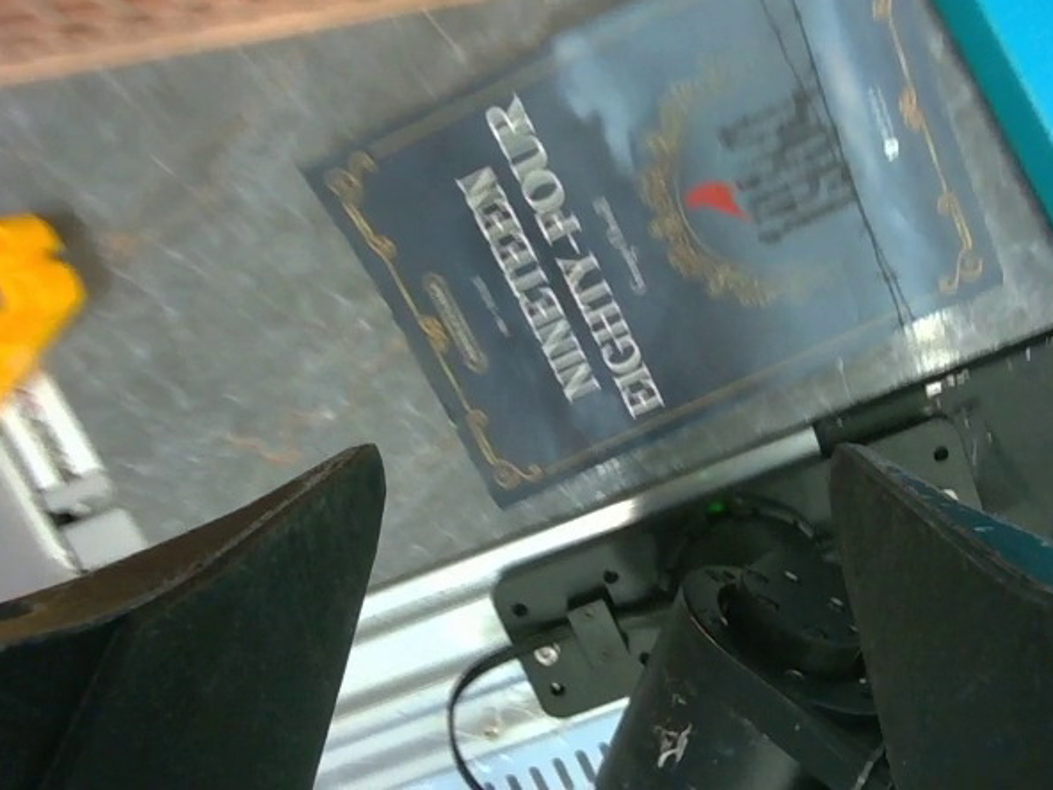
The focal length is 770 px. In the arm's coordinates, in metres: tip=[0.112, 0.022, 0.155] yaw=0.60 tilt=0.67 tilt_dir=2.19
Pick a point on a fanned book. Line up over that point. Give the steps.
Fanned book: pixel (651, 228)
Spot straight below the gripper: (613, 336)
Error right in the image ≈ 0.014 m
Error up in the image ≈ 0.039 m
Image right, in the arm's axes = (cos(yaw), sin(yaw)) = (cos(0.60), sin(0.60)) = (0.825, 0.565)
Image up, in the arm's axes = (-sin(yaw), cos(yaw)) = (-0.565, 0.825)
Move = error right × image right + error up × image up = 0.014 × (0.825, 0.565) + 0.039 × (-0.565, 0.825) = (-0.010, 0.040) m
Goal = tip + move = (0.112, 0.022) + (-0.010, 0.040) = (0.102, 0.062) m
Length of the move = √((-0.010)² + 0.040²) = 0.041 m
Already lined up (within 0.02 m)? 0.041 ≥ 0.02, so no
